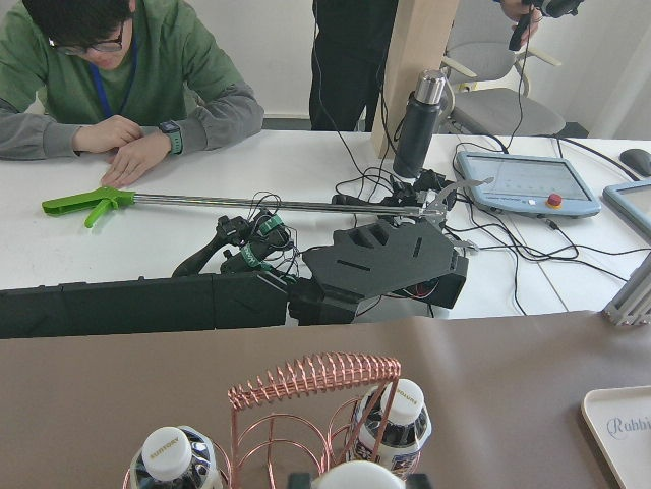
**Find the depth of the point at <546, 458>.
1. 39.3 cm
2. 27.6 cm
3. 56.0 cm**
3. 56.0 cm

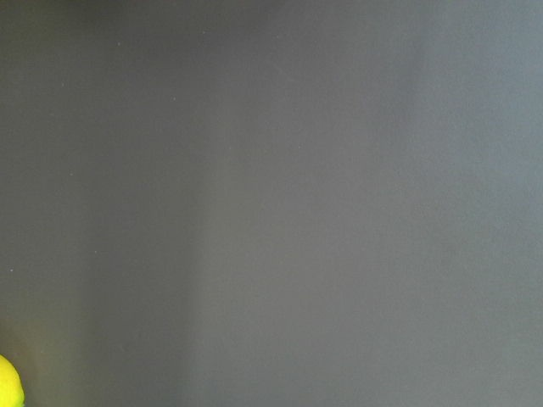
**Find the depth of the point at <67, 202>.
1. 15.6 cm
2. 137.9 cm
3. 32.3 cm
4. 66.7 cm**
3. 32.3 cm

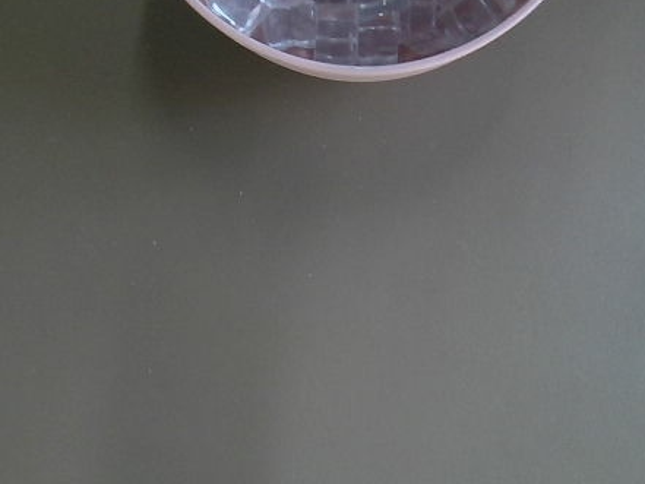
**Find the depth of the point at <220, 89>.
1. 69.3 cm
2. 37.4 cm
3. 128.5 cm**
2. 37.4 cm

